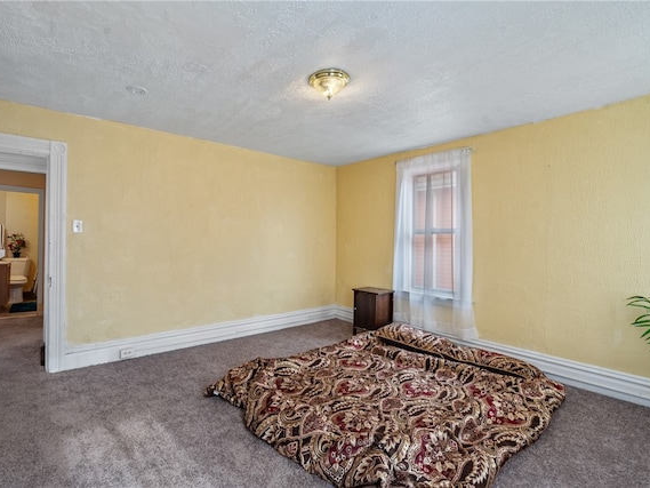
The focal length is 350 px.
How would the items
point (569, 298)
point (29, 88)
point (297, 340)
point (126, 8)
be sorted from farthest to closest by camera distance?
point (297, 340) → point (569, 298) → point (29, 88) → point (126, 8)

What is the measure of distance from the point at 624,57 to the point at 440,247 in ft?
7.55

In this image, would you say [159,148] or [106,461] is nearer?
[106,461]

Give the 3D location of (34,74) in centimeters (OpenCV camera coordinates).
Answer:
(-205, -120, 244)

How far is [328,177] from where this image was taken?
17.8 feet

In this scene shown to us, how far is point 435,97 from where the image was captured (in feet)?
9.41

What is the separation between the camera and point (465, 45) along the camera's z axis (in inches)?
82.8

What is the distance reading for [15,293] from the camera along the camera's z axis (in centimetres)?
637

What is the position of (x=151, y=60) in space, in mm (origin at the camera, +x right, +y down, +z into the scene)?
(-1113, -1178, 2231)

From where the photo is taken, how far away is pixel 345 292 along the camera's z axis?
5372 mm

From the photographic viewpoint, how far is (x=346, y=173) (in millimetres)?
5325

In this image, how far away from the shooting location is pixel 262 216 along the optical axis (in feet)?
15.3

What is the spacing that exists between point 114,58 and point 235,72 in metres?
0.75

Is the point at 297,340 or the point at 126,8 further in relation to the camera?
the point at 297,340

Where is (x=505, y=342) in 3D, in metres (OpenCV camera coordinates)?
(1.80, 0.98, 3.59)

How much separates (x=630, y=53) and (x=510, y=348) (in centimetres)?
256

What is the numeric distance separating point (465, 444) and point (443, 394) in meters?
0.54

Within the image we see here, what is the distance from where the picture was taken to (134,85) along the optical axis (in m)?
2.60

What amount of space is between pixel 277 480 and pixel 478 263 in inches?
116

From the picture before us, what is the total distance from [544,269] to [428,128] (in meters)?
1.73

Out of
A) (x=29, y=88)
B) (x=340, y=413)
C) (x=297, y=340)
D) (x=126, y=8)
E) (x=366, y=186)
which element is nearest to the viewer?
(x=126, y=8)

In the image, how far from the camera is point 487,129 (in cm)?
363

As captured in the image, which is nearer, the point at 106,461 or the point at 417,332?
the point at 106,461
